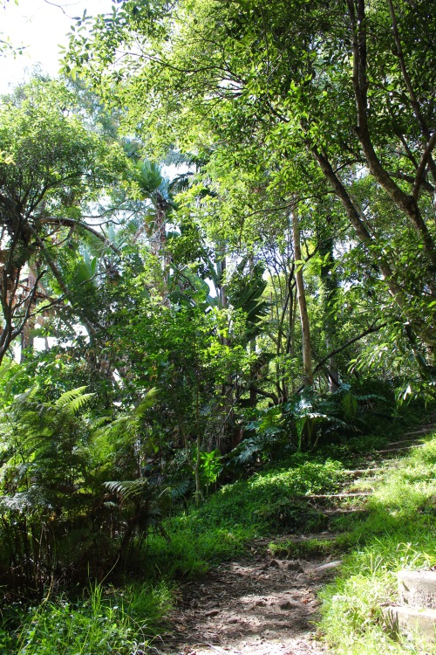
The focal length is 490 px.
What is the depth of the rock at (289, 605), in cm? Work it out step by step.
Edge pixels: (278, 605), (298, 605)
True size ~ 16.9 cm
Size in pixels = 298 - 278 = 20 px
Distance = focal length * true size / size in pixels = 490 * 16.9 / 20 = 414.1 cm
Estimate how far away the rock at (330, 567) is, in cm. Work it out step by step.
Edge pixels: (315, 569), (341, 562)
True size ~ 26.3 cm
Size in pixels = sqrt((341 - 315)**2 + (569 - 562)**2) = 27 px
Distance = focal length * true size / size in pixels = 490 * 26.3 / 27 = 477.3 cm
